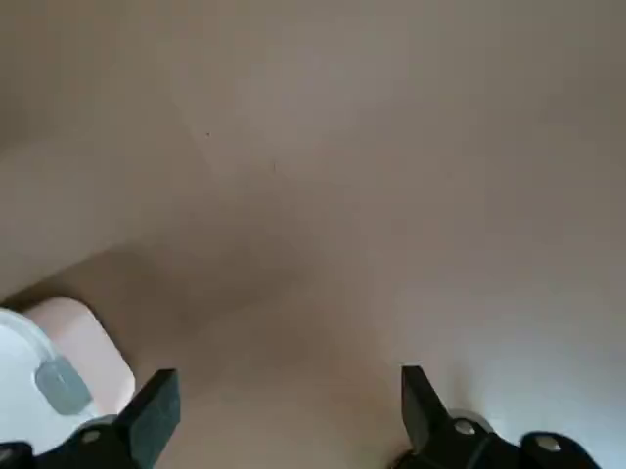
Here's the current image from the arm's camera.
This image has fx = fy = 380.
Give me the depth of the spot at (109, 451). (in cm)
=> 8.9 centimeters
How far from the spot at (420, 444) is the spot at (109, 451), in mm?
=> 83 millimeters
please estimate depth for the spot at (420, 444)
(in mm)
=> 110 millimeters
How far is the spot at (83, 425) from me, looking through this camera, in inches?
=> 4.6 inches
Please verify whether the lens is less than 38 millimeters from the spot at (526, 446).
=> no
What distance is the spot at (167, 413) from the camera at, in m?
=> 0.130 meters
